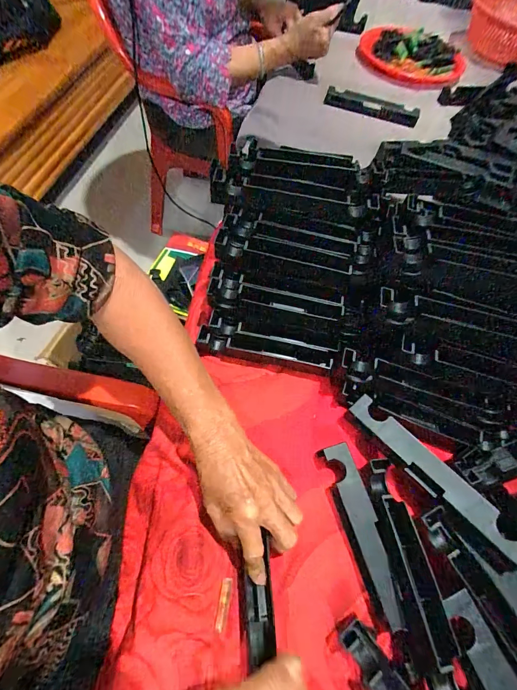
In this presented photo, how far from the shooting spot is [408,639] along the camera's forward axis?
28.9cm

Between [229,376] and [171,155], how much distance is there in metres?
0.921

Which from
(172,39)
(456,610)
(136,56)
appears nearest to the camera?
(456,610)

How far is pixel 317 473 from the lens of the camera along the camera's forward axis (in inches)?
14.22

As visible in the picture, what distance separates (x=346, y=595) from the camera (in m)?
0.319

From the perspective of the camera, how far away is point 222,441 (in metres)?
0.309

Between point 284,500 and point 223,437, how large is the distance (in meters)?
0.081

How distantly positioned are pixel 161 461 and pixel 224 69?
75.7 cm

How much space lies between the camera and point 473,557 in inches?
11.89

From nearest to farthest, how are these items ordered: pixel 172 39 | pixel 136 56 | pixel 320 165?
1. pixel 320 165
2. pixel 172 39
3. pixel 136 56

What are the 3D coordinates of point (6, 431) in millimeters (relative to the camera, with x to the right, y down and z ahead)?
(-158, 54, 211)

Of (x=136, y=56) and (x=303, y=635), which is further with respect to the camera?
(x=136, y=56)

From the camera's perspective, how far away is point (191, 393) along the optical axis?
314 mm

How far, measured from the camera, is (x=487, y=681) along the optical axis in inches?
10.28

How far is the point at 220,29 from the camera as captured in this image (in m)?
0.753

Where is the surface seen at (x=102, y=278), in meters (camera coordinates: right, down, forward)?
(-0.133, -0.057, 0.287)

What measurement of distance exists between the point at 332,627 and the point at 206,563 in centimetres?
13.0

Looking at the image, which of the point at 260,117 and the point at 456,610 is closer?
the point at 456,610

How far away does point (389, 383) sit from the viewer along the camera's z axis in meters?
0.368

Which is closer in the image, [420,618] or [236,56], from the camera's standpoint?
[420,618]

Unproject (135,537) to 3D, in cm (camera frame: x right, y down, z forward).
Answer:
(-14.3, 22.4, 39.0)

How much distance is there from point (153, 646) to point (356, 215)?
483mm

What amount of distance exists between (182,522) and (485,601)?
276 mm
